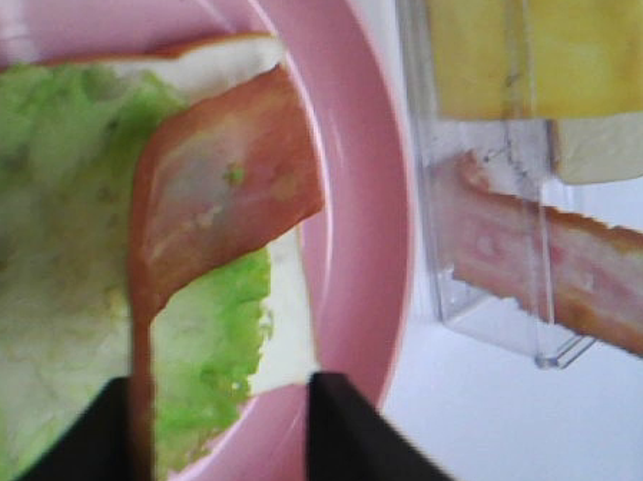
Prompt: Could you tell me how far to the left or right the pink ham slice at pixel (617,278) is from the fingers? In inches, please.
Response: 5.1 inches to the right.

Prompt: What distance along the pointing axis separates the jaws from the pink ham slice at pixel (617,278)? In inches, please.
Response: 4.2 inches.

